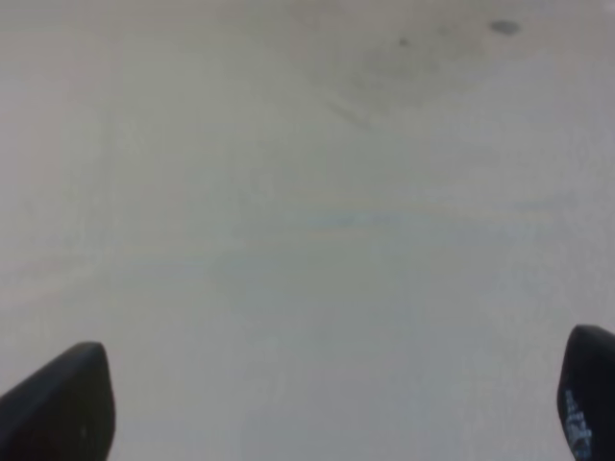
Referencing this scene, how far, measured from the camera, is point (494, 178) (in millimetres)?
449

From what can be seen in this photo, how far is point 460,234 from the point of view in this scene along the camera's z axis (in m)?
0.42

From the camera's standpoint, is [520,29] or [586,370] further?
[520,29]

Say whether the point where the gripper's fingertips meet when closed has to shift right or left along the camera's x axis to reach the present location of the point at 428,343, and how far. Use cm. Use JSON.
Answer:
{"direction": "right", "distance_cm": 7.1}

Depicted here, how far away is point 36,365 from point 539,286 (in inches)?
12.96

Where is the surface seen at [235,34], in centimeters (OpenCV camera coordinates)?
(-7.0, -18.1, 53.2)

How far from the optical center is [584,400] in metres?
0.12

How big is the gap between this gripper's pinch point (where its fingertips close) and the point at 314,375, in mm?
244

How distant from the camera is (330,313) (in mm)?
386

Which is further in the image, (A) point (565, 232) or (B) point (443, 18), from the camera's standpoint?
(B) point (443, 18)

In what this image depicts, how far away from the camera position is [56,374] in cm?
10.5

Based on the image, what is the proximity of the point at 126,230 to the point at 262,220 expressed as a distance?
0.10 m

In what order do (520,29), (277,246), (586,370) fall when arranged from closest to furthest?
(586,370), (277,246), (520,29)

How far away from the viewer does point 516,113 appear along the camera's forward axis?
0.48 meters

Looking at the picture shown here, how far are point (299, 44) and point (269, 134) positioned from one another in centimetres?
10.9

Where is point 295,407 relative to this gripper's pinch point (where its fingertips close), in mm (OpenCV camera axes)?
(-14, 73, 224)

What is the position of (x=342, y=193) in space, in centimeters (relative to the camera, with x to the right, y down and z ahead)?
(2.3, -3.1, 44.1)

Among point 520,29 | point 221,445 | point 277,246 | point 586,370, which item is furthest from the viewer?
point 520,29

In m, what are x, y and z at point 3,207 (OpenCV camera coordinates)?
(-0.226, -0.019, 0.431)

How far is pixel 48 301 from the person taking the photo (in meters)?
0.39

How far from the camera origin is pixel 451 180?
0.45 metres

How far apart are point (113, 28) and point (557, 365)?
458mm

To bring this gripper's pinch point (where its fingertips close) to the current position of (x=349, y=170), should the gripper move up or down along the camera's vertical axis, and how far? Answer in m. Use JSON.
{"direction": "up", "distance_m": 0.079}

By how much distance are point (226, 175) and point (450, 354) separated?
0.693 ft

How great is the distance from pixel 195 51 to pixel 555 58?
1.040 ft

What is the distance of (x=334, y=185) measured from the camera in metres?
0.45

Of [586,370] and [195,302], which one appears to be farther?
[195,302]
